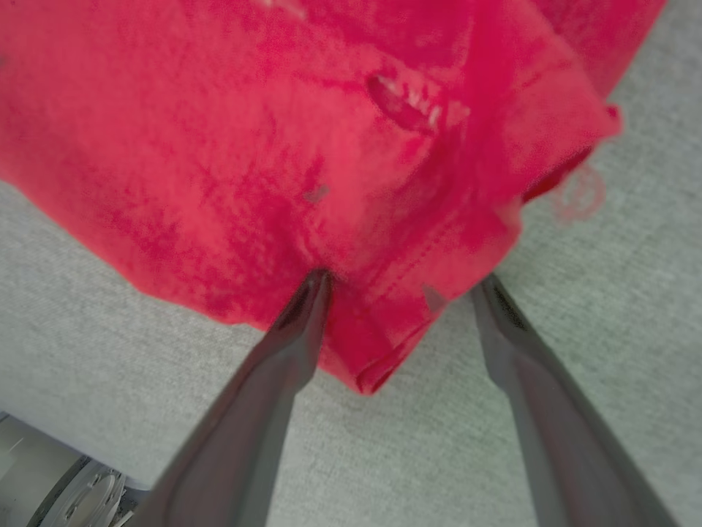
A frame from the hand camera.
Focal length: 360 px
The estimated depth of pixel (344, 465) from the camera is 0.117 meters.
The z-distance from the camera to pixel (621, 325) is 0.077 meters.
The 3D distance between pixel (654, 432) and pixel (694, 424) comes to 0.009 meters.
